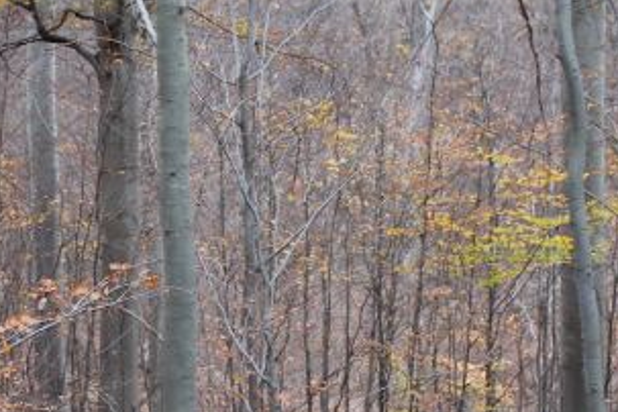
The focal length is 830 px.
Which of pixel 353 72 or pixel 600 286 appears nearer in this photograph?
pixel 600 286

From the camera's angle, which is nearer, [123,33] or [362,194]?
[123,33]

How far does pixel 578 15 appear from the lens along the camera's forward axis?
825 cm

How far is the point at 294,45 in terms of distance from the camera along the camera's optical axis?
788 centimetres

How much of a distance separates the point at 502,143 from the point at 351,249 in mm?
2572

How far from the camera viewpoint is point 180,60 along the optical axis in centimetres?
388

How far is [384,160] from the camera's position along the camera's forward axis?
387 inches

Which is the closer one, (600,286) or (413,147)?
(600,286)

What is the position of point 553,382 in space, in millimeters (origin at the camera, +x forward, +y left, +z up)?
(12735, -3594, -2660)

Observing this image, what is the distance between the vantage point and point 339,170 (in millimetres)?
10057

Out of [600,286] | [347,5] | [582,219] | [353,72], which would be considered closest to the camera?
[582,219]

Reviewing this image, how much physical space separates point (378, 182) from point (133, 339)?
3744 mm

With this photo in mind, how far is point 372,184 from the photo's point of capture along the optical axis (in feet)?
39.3

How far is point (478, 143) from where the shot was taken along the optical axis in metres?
11.2

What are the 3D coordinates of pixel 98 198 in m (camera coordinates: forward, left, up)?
(8.51, 2.19, 0.07)

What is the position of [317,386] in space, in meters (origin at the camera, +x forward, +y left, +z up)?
(6.15, -0.05, -1.35)

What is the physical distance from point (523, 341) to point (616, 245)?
503 cm

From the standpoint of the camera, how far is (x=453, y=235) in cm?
1124

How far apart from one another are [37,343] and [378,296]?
13.6 ft

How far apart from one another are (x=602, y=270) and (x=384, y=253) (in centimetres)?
268

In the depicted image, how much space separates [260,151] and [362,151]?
3801 millimetres

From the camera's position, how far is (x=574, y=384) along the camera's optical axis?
8460mm

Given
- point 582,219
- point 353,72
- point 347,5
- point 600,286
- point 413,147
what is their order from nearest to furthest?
point 582,219, point 600,286, point 413,147, point 353,72, point 347,5
